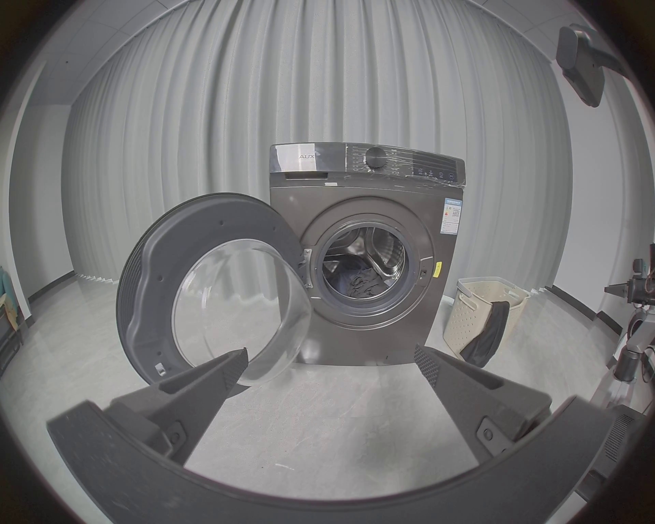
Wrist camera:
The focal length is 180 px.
Query: How much farther from the viewer is the spot at pixel [321, 356] than the spot at pixel [381, 404]? Report lengths in cm.
Result: The depth gap between the spot at pixel [381, 404] and the farther spot at pixel [321, 356] is 15.2 cm.
Query: Camera distance of the spot at pixel [394, 208]? Report lengths in cm.
Result: The photo places the spot at pixel [394, 208] at a depth of 48.3 cm.
Query: Is the spot at pixel [294, 312] less than 94 cm out from the lens? Yes or no?
Result: Yes
Query: depth from camera for the spot at pixel [407, 280]
Report lengths in cm.
Result: From the lens, the spot at pixel [407, 280] is about 55.6 cm away.
Query: Which one's nearer, the spot at pixel [384, 220] or the spot at pixel [177, 305]?
Result: Of the spot at pixel [384, 220] and the spot at pixel [177, 305], nearest the camera position is the spot at pixel [177, 305].
Query: distance the spot at pixel [294, 312] and the spot at pixel [394, 208]
Report lengths in cm.
Result: The straight-line distance between the spot at pixel [294, 312] and the spot at pixel [394, 208] is 40.1 cm.
